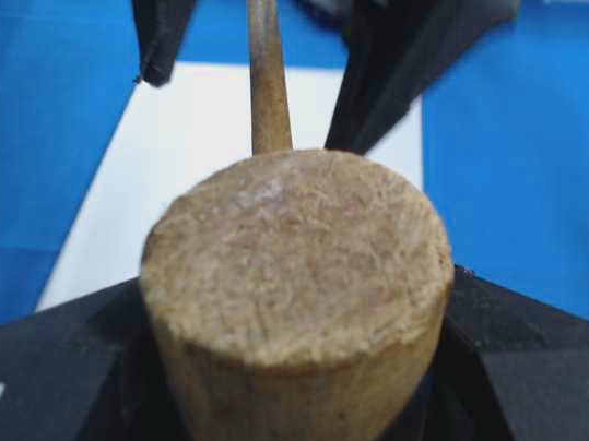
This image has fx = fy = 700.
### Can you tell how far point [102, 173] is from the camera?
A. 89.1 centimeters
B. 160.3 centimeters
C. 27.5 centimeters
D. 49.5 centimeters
D.

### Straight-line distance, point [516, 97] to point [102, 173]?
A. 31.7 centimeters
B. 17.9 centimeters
A.

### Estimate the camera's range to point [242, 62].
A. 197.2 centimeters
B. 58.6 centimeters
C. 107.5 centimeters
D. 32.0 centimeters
B.

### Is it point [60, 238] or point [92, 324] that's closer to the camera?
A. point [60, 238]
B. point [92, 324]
B.

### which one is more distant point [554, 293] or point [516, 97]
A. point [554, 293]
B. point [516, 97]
B.

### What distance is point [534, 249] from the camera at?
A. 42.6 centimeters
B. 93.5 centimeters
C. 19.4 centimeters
A.

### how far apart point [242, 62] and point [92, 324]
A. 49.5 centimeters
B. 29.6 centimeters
A.

